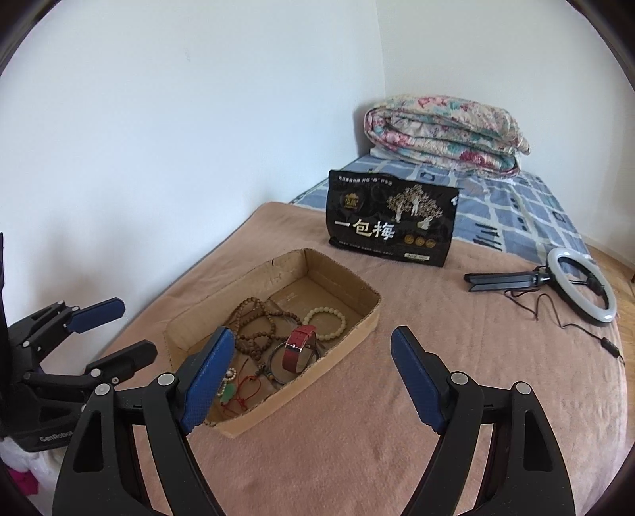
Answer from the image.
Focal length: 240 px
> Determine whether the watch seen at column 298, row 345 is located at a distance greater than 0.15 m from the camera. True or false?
true
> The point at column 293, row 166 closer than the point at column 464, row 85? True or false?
true
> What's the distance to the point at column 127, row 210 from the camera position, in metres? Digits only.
0.340
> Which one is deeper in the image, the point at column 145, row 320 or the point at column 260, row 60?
point at column 260, row 60
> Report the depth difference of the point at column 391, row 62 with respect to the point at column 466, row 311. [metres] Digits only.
0.688
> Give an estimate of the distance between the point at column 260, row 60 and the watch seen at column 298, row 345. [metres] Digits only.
0.652
